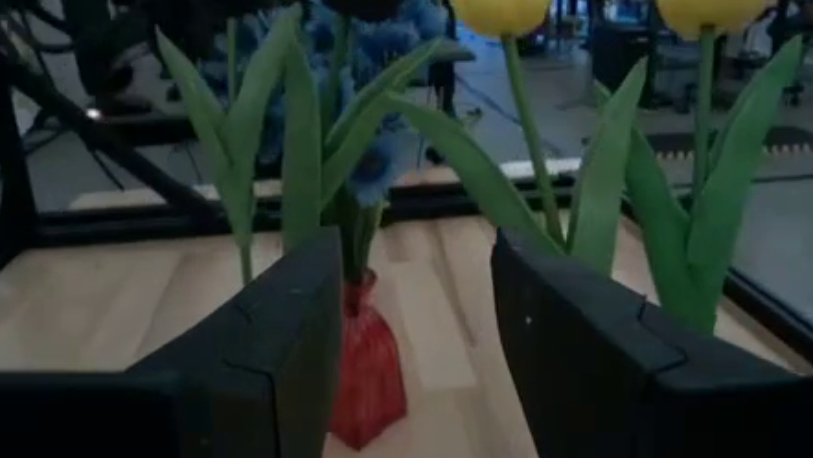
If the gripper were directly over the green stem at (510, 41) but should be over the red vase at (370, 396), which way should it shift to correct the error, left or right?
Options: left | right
left
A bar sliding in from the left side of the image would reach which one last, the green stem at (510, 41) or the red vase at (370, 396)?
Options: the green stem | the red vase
the green stem
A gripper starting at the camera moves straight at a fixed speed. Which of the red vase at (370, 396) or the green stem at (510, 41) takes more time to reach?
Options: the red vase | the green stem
the red vase
